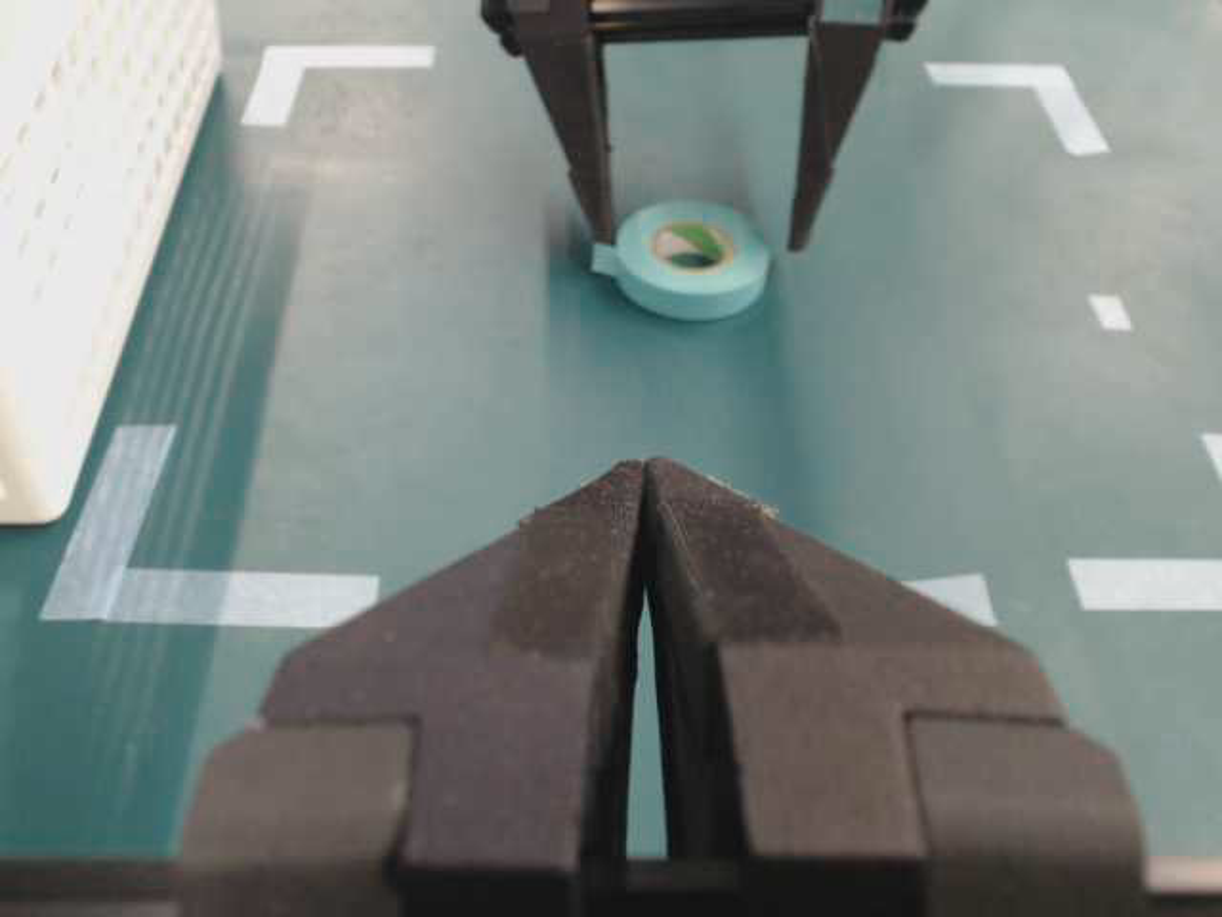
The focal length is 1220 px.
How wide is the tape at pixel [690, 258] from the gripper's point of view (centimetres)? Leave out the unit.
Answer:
5.4
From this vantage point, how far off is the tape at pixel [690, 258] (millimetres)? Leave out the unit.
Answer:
438
